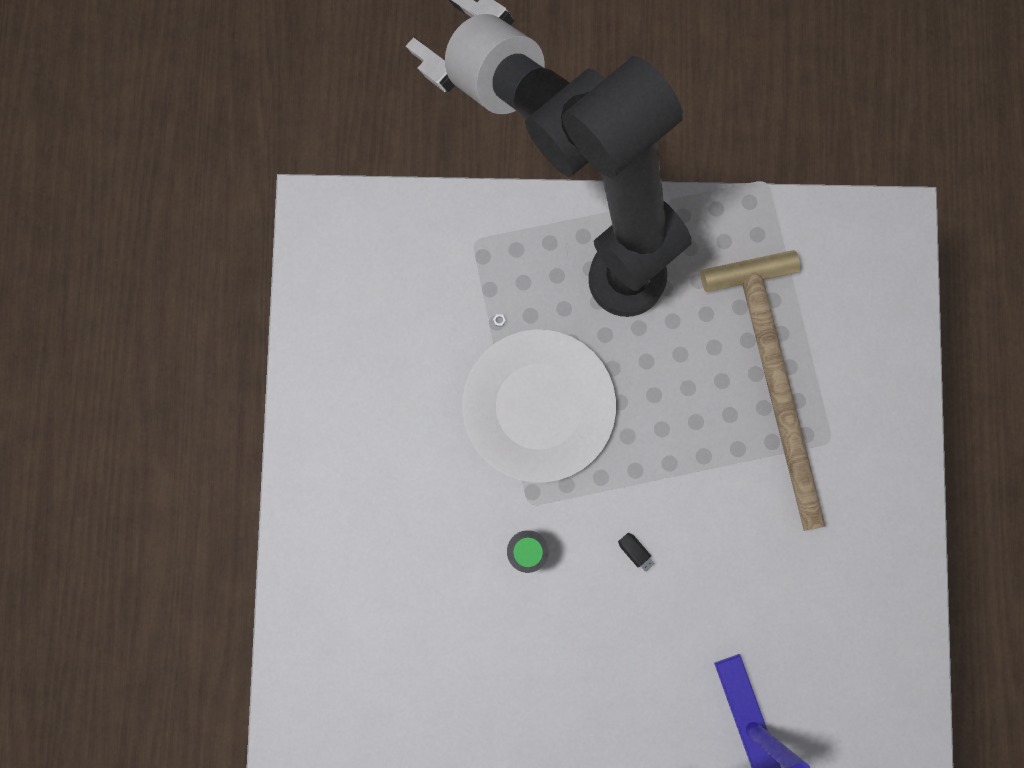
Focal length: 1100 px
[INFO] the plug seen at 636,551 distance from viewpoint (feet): 4.1
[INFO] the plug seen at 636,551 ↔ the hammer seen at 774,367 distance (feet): 0.9
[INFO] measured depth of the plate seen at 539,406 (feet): 4.2
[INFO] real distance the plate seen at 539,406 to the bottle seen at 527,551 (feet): 0.6
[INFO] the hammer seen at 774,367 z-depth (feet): 4.1
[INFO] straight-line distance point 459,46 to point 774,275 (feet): 1.5
